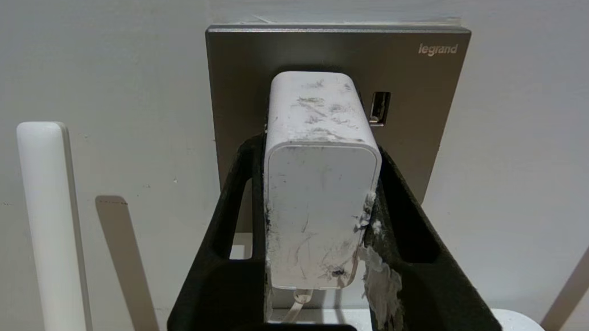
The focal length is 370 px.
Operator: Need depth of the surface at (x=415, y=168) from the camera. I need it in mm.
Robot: 158 mm
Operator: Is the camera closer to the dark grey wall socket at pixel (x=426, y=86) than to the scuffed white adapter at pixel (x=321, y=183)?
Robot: No
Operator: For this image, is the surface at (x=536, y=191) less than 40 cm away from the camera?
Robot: Yes
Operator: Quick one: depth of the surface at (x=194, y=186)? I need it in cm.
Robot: 16.3 cm
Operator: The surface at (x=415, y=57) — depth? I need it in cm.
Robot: 13.1 cm
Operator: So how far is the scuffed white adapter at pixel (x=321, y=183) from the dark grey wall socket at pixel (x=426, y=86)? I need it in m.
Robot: 0.064 m
